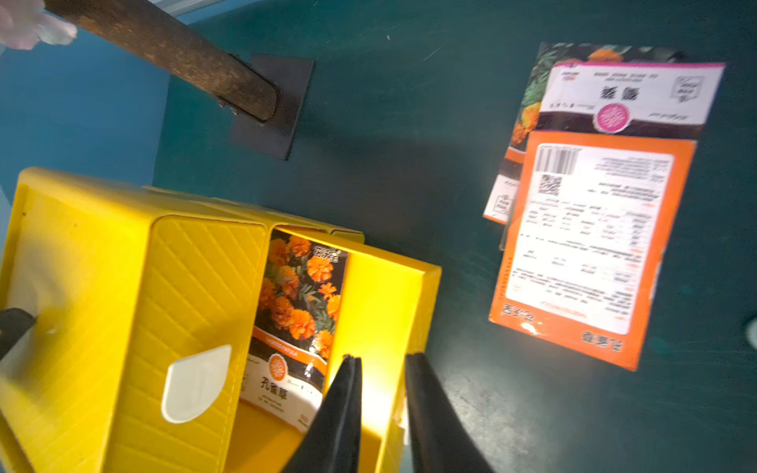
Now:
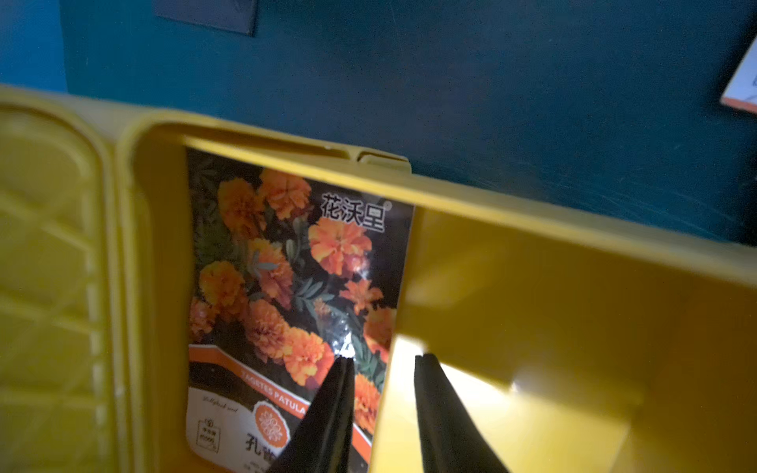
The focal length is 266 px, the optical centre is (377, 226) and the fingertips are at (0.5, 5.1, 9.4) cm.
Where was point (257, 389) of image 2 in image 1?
[272, 346]
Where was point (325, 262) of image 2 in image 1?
[313, 276]
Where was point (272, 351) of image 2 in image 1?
[284, 323]
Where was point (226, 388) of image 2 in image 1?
[254, 350]
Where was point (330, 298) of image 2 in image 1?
[314, 292]
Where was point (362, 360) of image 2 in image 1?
[326, 322]
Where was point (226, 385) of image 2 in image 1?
[254, 348]
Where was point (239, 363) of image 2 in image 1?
[265, 332]
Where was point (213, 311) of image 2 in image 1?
[258, 305]
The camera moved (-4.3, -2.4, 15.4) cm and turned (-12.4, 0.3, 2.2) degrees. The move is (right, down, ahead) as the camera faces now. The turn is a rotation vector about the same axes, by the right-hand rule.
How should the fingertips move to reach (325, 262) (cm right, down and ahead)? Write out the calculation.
In image 1: (313, 276)
Lens distortion: small, but non-square pixels can throw off triangulation
Depth by eye ≈ 10.9 cm
Right of the camera = (x − centre x) × depth / focal length = (325 − 377) × 10.9 / 266 = -2.1 cm
Down from the camera = (y − centre y) × depth / focal length = (262 − 226) × 10.9 / 266 = 1.5 cm
From the fingertips = (right, down, depth) − fingertips = (-2.1, 1.5, 10.9) − (0.5, 5.1, 9.4) = (-2.6, -3.6, 1.5) cm
Between the fingers? no
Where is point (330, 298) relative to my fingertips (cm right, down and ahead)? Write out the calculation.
In image 1: (314, 292)
Lens distortion: small, but non-square pixels can throw off triangulation
Depth by eye ≈ 11.2 cm
Right of the camera ≈ -2.0 cm
Down from the camera ≈ 2.8 cm
From the fingertips = (right, down, depth) − fingertips = (-2.0, 2.8, 11.2) − (0.5, 5.1, 9.4) = (-2.5, -2.3, 1.8) cm
Between the fingers? no
